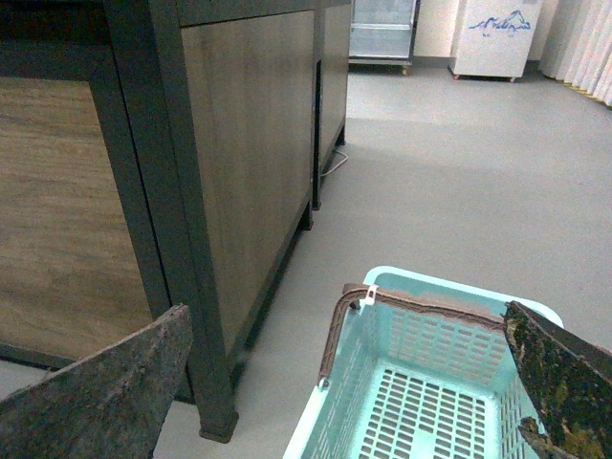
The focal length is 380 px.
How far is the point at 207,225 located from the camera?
0.425 meters

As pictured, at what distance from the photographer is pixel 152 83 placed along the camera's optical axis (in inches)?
11.75

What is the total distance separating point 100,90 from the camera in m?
0.315

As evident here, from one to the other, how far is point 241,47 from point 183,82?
17.4 centimetres

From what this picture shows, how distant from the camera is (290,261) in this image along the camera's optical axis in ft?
3.068

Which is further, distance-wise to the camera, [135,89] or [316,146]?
[316,146]

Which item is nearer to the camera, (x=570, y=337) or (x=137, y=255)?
(x=570, y=337)

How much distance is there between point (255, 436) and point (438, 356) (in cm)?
31.7

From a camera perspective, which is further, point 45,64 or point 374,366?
point 374,366

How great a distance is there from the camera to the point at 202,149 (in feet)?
1.285

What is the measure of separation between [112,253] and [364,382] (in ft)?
1.407

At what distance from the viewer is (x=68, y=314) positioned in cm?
52.1

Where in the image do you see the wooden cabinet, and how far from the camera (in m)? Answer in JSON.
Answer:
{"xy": [250, 143], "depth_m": 0.535}

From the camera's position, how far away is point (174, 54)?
0.307 metres

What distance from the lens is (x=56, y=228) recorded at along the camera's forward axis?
432 millimetres

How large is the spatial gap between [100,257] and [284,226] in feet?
1.391

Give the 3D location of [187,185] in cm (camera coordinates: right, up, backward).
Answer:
(-11.1, 4.7, -36.0)

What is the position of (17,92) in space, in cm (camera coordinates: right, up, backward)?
(-26.1, 12.9, -34.3)
